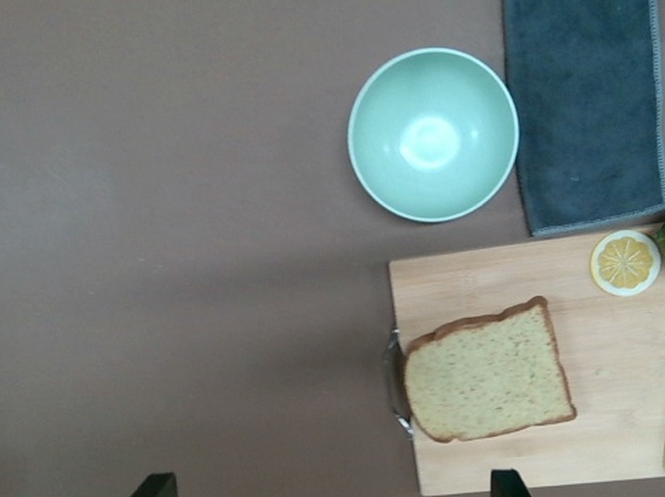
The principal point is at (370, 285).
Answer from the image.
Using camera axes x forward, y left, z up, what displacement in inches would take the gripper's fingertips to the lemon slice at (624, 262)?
[11.6, -9.1, 3.1]

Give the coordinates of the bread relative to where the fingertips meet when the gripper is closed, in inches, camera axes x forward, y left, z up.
[12.3, -4.5, -0.9]

